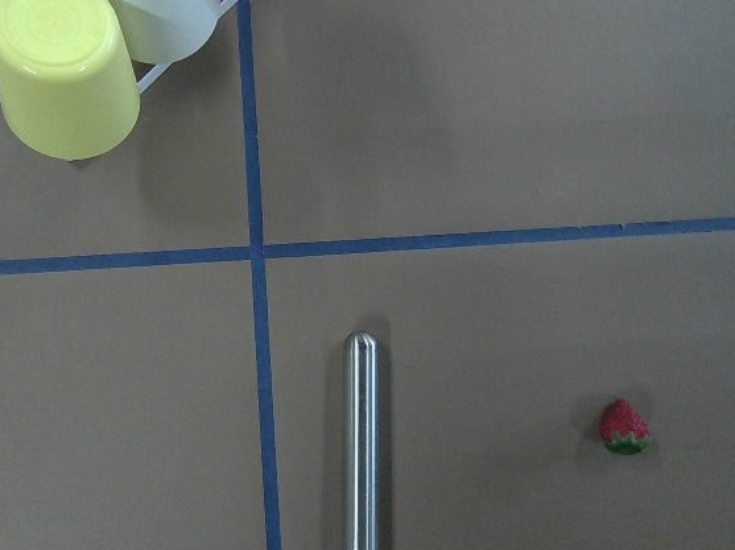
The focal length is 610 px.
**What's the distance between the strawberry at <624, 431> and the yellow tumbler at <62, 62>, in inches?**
16 inches.

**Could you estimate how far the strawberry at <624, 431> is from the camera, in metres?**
0.41 metres.

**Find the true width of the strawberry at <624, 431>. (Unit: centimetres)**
3 centimetres.

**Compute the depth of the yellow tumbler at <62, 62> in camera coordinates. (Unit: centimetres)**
28 centimetres.

